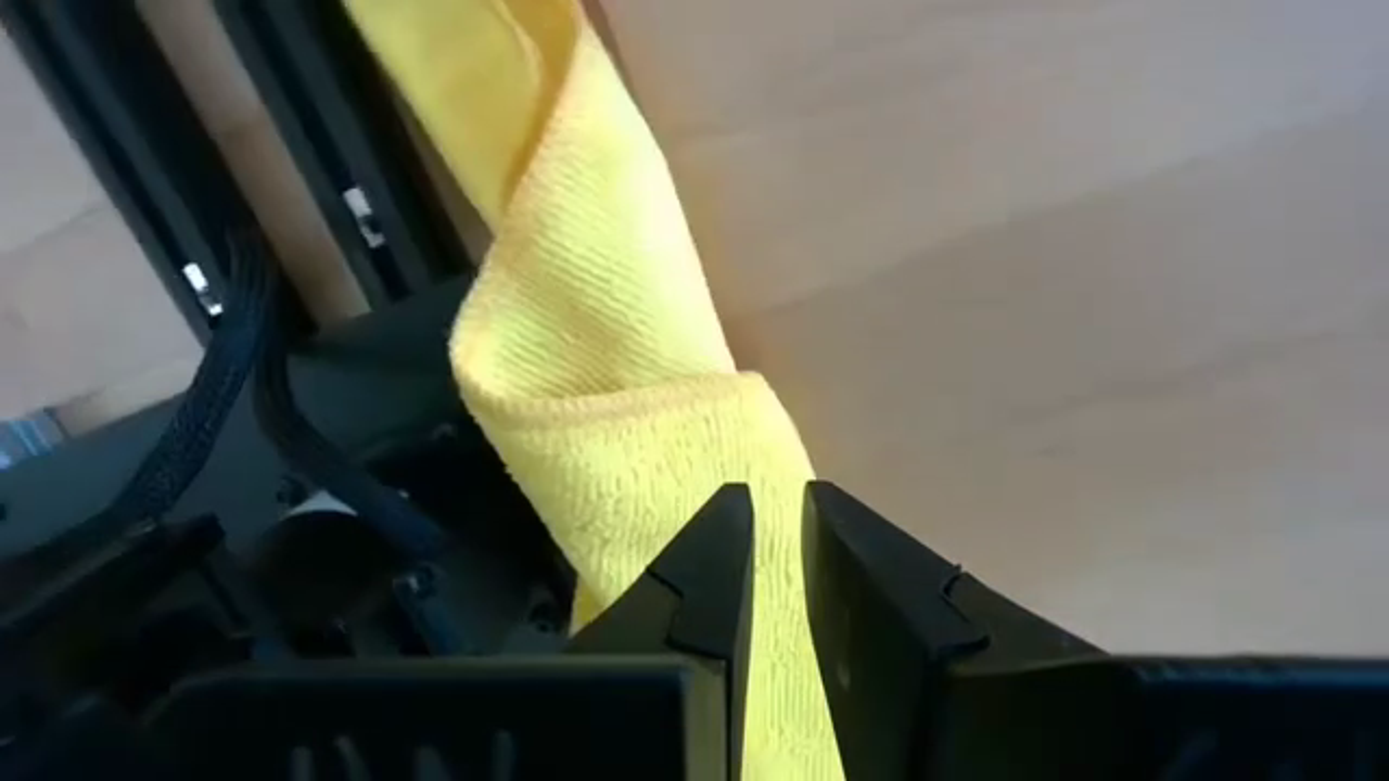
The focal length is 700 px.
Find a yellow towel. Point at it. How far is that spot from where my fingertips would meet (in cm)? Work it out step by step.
Where the fingertips would meet: pixel (766, 519), depth ≈ 11.0 cm
Yellow towel: pixel (619, 411), depth ≈ 14.9 cm
Forward = object depth - fingertip depth = 14.9 - 11.0 = 3.9 cm
Right of the fingertips ≈ -2.7 cm
Down from the fingertips ≈ -1.6 cm
Total distance = sqrt(forward^2 + right^2 + down^2) = sqrt(3.9^2 + (-2.7)^2 + (-1.6)^2) = 5.0 cm
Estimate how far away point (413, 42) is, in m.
0.162
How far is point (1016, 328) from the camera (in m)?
0.169
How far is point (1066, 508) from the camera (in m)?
0.182
